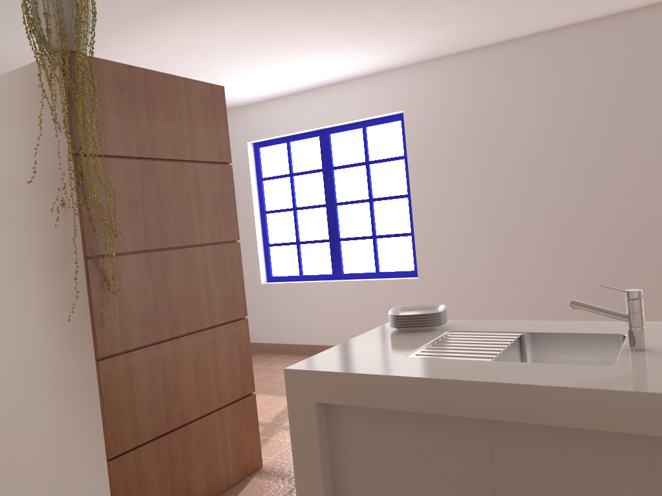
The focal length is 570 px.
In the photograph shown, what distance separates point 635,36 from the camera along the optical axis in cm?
391

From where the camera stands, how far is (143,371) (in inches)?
95.0

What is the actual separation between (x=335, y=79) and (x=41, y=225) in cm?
322

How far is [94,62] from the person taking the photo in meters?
2.30

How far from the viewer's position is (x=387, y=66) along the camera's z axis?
4.73m

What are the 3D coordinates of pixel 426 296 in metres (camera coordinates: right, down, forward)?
(0.81, 0.41, 4.88)

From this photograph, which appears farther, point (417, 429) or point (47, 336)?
point (47, 336)

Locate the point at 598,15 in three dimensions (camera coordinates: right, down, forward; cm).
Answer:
(184, -160, 395)

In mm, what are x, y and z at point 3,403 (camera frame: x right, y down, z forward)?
(-1503, 714, 2631)

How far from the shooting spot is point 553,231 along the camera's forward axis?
4296mm

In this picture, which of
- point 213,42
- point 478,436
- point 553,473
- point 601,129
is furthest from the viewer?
point 601,129

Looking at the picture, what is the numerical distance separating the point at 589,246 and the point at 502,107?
4.05ft

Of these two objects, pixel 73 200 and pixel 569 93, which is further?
pixel 569 93

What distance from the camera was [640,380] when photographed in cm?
136

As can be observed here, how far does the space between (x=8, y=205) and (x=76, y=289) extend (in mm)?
601

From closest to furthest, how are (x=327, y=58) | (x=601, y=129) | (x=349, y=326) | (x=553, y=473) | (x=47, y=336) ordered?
(x=553, y=473) < (x=47, y=336) < (x=601, y=129) < (x=327, y=58) < (x=349, y=326)

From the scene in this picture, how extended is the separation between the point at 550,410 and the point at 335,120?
414 cm

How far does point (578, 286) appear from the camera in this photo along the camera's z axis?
4.24 meters

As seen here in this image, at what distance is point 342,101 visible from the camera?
5141 mm

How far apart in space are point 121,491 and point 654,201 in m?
3.70

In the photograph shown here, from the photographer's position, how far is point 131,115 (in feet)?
8.00

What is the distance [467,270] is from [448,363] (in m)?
3.08
